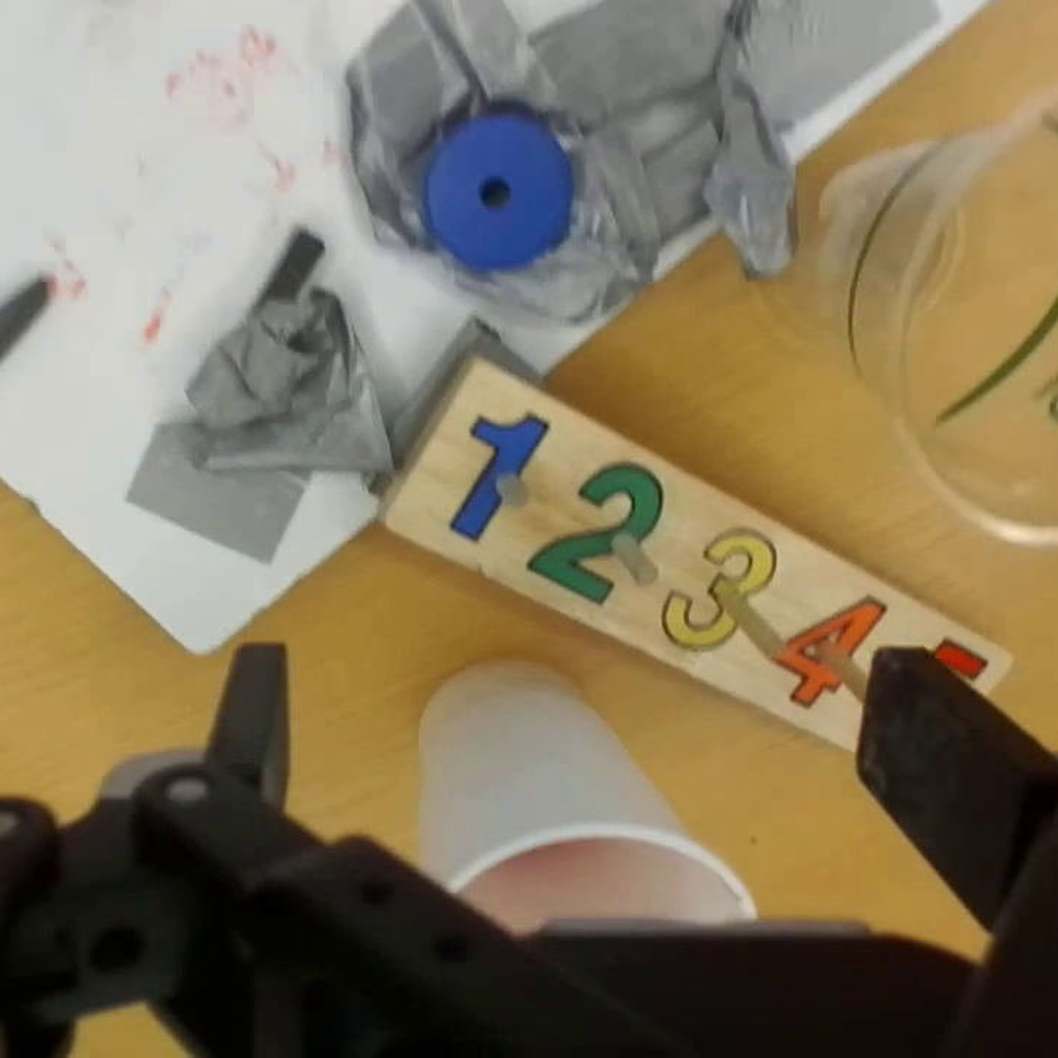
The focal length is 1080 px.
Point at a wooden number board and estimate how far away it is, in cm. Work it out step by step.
Position in the image: (695, 560)
Edge pixels: (654, 659), (741, 502)
Size in the image = √((741 - 654)² + (659 - 502)²) = 179 px
Physical size ≈ 5.5 cm
Distance from the camera = focal length · physical size / size in the image = 1080 · 5.5 / 179 = 33.2 cm
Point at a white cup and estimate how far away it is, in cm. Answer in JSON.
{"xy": [526, 764], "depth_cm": 28.2}
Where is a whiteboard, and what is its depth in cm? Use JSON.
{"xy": [19, 160], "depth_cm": 27.9}
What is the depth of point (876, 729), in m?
0.156
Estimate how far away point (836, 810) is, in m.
0.384
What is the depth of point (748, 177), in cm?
27.9
